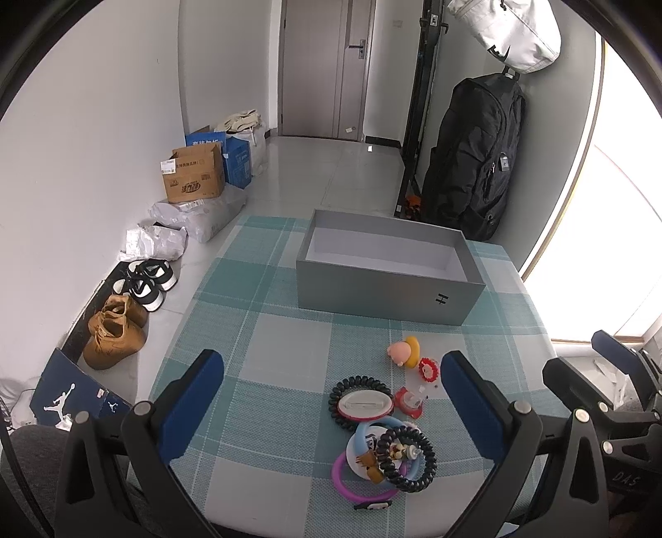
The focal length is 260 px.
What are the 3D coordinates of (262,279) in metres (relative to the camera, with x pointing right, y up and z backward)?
(-0.076, 0.004, -0.278)

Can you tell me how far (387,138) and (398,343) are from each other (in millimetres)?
2431

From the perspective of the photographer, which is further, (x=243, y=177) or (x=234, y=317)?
(x=243, y=177)

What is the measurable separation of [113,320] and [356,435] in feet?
2.571

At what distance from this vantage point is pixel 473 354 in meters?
0.222

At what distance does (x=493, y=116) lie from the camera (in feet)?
1.090

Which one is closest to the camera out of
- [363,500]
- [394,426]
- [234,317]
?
[363,500]

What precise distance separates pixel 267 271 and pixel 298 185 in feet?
4.022

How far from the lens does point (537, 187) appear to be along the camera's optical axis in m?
0.349

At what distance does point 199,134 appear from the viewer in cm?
98.7

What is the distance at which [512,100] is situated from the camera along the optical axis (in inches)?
12.52

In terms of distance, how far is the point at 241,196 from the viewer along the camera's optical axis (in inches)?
43.91

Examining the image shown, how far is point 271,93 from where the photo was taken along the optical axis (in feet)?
6.066

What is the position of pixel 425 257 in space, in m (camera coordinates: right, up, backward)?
(0.117, 0.031, -0.302)

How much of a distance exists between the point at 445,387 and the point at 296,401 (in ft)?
0.421

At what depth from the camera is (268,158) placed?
5.595ft

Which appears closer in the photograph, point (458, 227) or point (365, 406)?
point (365, 406)

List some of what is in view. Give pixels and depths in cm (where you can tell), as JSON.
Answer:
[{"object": "checked tablecloth", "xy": [265, 331], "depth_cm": 23.1}, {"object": "red flower ring", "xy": [428, 369]}, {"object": "pink bangle", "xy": [351, 484]}, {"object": "black coil ring", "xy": [407, 459]}, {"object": "red clip", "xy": [409, 404], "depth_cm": 17.8}, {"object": "black beaded bracelet", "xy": [336, 399]}]
